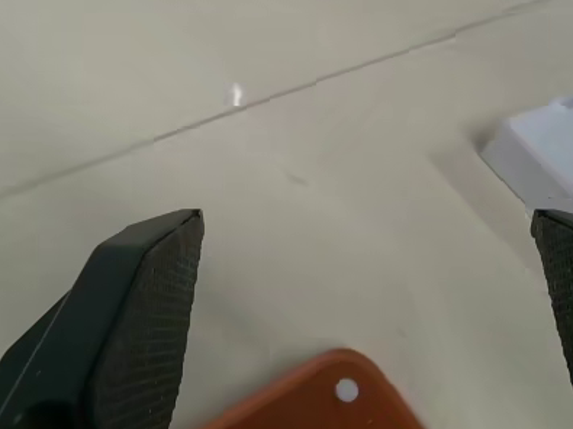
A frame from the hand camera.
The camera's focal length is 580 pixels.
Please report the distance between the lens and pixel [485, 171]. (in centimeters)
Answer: 23.5 centimeters
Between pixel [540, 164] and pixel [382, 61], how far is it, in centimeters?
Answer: 9.4 centimeters
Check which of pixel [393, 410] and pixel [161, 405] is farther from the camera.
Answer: pixel [393, 410]
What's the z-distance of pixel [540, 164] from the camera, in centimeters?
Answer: 22.3 centimeters
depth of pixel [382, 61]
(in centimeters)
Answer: 27.5 centimeters
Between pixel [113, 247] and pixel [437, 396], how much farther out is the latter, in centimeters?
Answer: 8.8 centimeters
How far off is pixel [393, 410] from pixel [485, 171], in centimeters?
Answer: 12.3 centimeters
